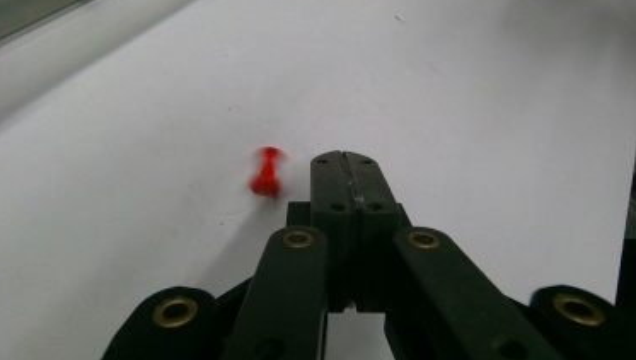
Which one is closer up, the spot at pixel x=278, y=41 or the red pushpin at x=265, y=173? The red pushpin at x=265, y=173
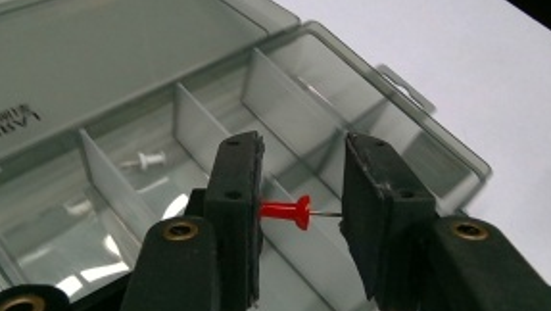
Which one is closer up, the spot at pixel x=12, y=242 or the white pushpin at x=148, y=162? The spot at pixel x=12, y=242
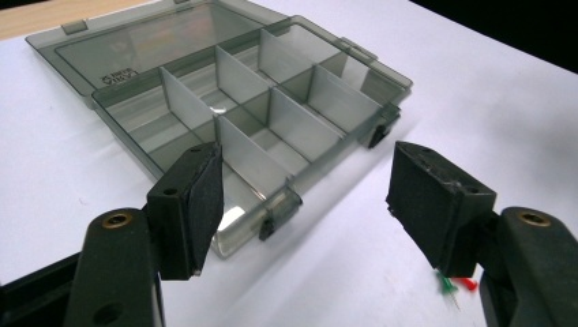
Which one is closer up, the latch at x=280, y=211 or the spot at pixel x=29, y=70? The latch at x=280, y=211
